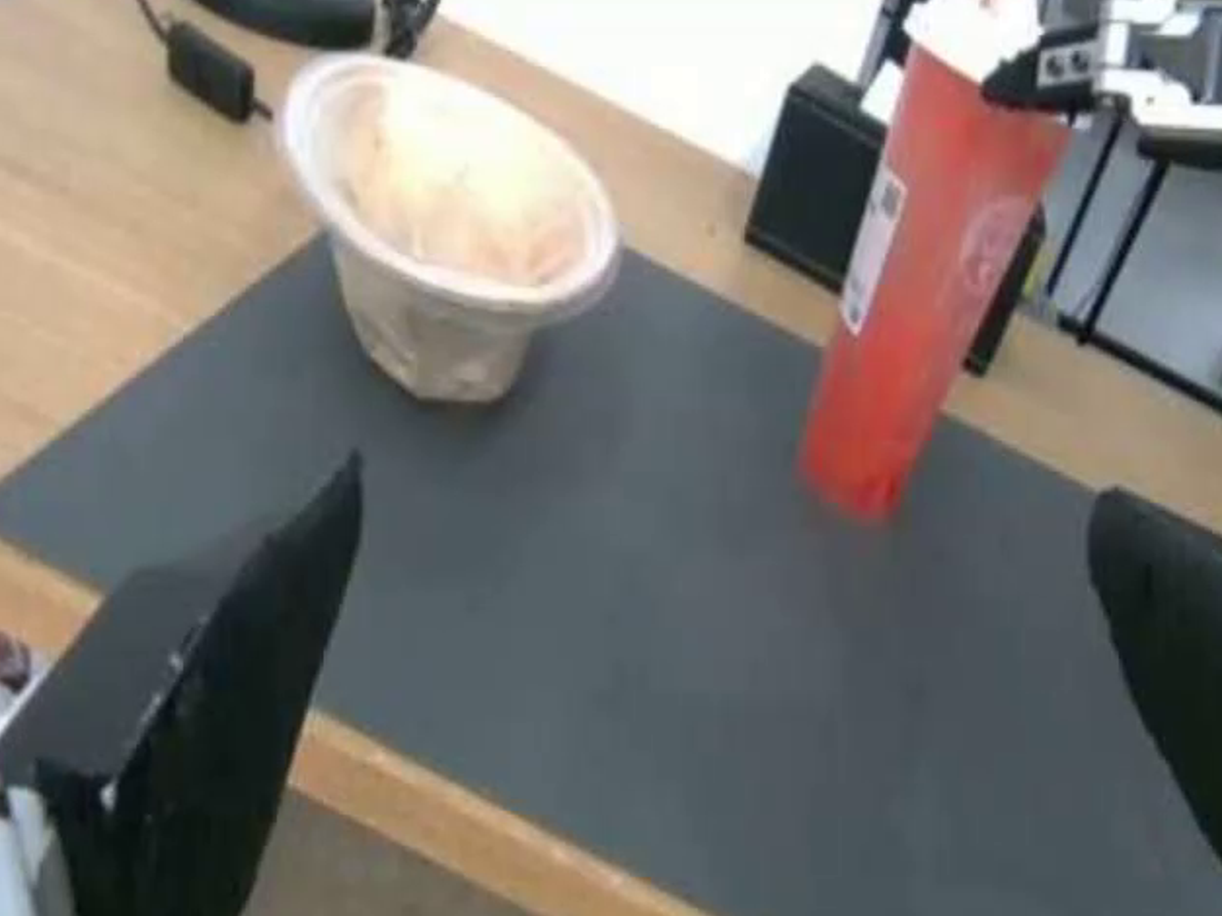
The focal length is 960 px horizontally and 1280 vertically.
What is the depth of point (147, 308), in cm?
38.8
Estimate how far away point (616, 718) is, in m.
0.322
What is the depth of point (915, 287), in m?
0.425
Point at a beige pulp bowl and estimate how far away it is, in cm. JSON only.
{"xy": [458, 236], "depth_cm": 48.5}
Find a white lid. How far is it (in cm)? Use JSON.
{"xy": [948, 18], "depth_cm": 39.3}
